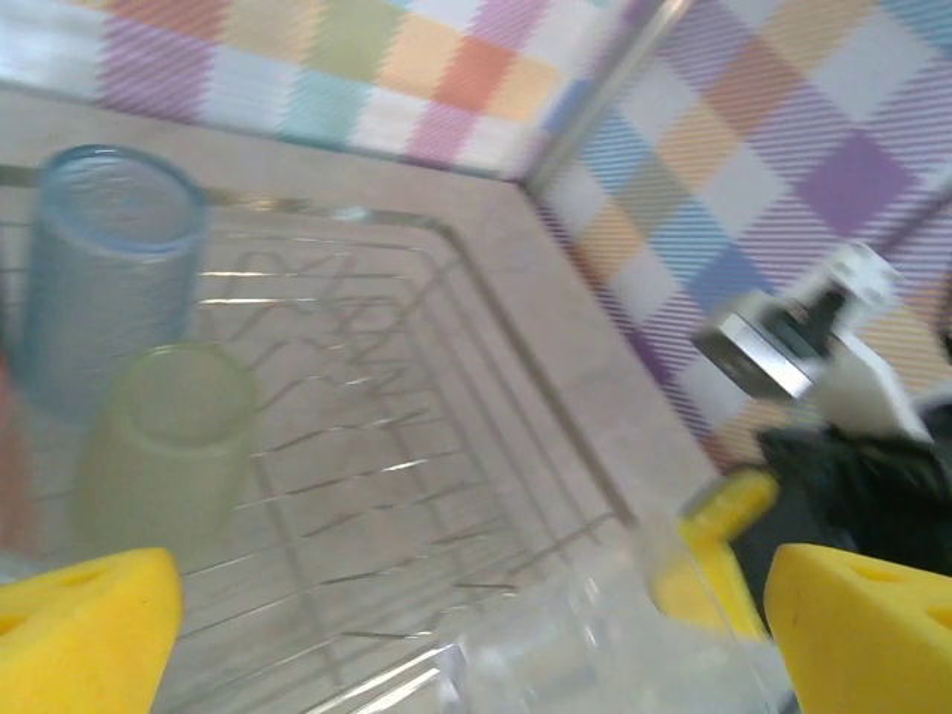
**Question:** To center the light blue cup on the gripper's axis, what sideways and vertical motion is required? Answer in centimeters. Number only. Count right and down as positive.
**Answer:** (-14.8, -1.7)

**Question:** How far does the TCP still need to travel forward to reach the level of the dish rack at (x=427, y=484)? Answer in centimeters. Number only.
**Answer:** 30.1

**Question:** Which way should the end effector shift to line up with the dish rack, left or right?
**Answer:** left

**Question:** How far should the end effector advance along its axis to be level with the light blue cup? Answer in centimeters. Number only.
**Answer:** 17.9

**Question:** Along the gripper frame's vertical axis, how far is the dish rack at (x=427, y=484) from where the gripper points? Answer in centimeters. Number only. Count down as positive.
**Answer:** 21.7

